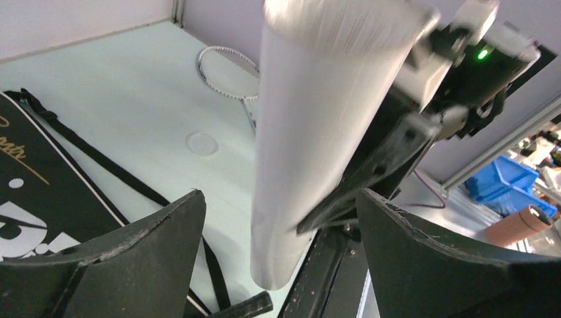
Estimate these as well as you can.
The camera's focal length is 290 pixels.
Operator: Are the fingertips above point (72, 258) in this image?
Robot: Yes.
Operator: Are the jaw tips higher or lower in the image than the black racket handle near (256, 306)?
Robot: Higher.
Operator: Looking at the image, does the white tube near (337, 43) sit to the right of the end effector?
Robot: Yes.
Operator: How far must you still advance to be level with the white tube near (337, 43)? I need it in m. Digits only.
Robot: 0.032
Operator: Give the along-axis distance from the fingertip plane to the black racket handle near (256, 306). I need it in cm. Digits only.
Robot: 1.5
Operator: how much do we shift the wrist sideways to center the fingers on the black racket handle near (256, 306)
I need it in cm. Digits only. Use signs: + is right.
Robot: -3.5
